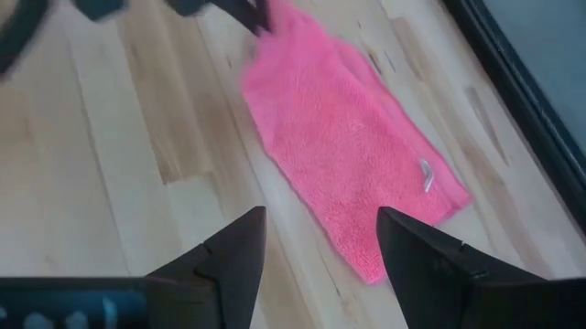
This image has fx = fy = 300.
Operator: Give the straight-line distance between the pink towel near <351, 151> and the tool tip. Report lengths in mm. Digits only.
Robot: 202
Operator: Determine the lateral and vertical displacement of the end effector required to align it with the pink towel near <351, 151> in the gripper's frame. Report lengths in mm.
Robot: right: 46 and down: 36
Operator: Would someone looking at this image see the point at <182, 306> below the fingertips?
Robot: yes
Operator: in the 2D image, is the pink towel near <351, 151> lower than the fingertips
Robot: no
